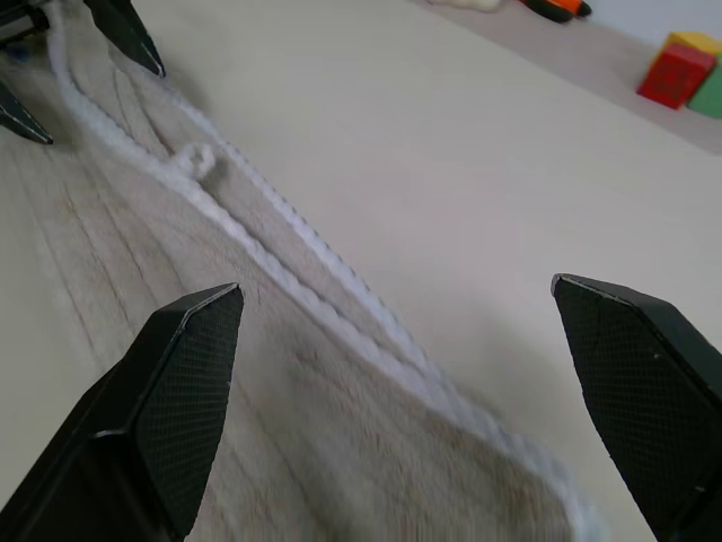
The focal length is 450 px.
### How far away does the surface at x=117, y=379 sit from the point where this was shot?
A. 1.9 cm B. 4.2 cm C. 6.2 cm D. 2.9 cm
C.

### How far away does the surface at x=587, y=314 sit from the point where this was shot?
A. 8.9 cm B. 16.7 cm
A.

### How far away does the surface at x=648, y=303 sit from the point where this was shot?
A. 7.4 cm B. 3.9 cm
A.

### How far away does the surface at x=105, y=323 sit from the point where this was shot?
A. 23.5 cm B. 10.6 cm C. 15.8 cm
C.

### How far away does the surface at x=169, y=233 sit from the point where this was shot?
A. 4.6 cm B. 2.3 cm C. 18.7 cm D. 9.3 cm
C.

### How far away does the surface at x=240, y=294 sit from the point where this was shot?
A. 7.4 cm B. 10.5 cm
B.

